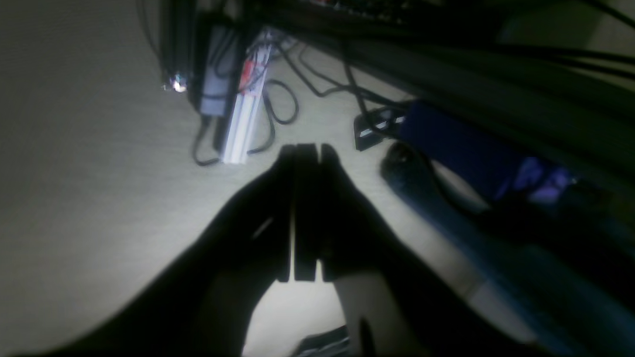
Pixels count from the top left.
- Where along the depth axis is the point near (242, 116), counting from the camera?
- About 766 mm.
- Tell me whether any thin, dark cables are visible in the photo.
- Yes, thin dark cables are visible.
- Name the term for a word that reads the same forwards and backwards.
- A palindrome
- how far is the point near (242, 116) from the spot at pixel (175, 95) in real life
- I'd say 155 mm.
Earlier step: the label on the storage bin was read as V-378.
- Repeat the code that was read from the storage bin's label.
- The storage bin's label read V-378.
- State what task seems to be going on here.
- Unclear, perhaps reaching toward items among cables
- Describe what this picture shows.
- A dim, blurry view looks down past dark, pointed gripper fingers at a pale grey surface with thin dark cables, some narrow items near the top and blue objects on the right.
